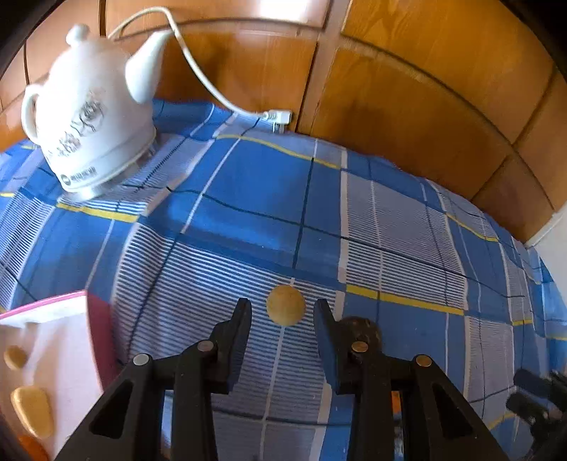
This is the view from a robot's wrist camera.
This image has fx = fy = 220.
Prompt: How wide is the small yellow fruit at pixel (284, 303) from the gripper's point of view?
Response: 1.0 in.

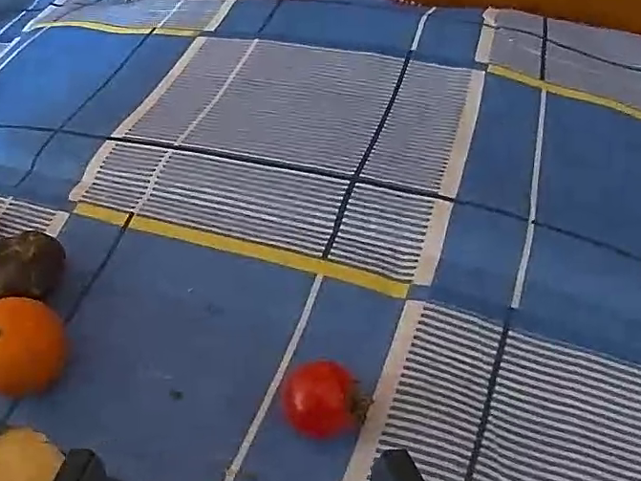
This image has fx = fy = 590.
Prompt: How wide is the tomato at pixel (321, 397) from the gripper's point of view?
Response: 1.0 in.

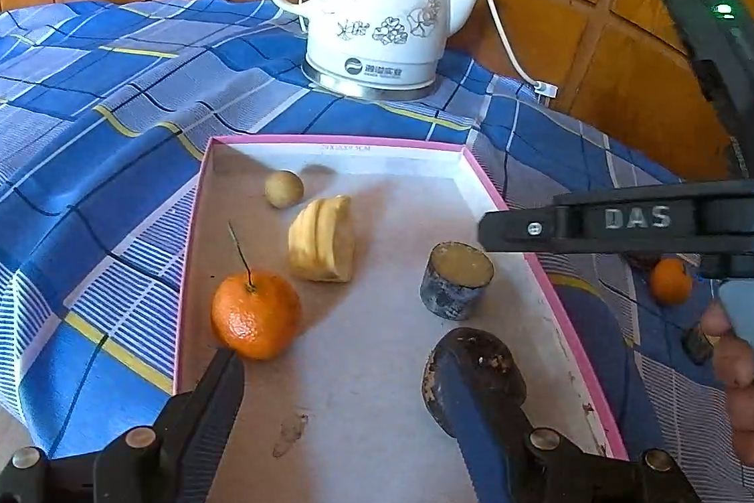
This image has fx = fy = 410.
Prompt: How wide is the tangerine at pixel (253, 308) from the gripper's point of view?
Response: 1.5 in.

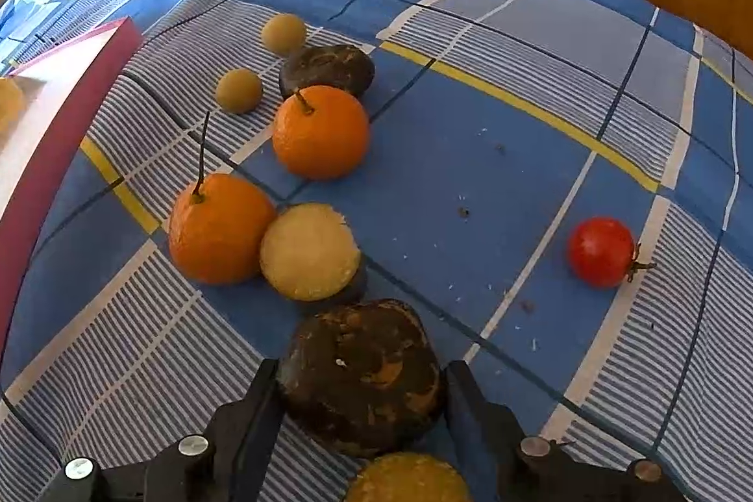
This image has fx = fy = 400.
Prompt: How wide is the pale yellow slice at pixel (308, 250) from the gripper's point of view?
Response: 1.2 in.

